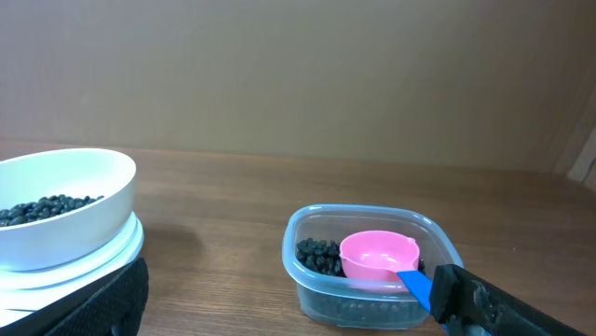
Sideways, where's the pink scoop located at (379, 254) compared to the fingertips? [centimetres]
right by 8.6
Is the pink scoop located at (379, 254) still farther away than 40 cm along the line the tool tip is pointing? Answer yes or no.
no
